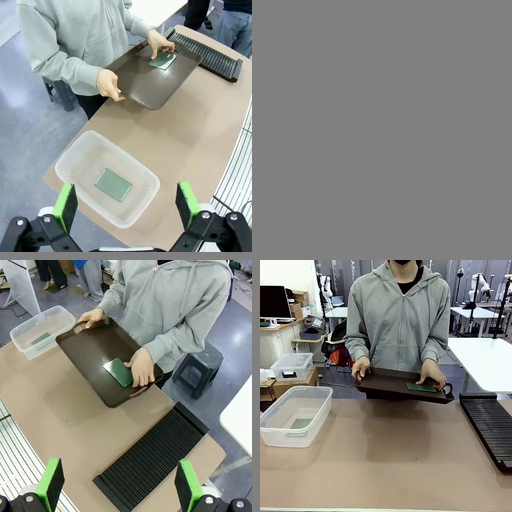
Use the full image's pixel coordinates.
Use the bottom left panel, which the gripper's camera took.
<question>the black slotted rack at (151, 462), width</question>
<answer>~0.180m.</answer>
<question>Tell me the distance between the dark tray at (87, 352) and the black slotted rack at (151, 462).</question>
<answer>~0.496m.</answer>
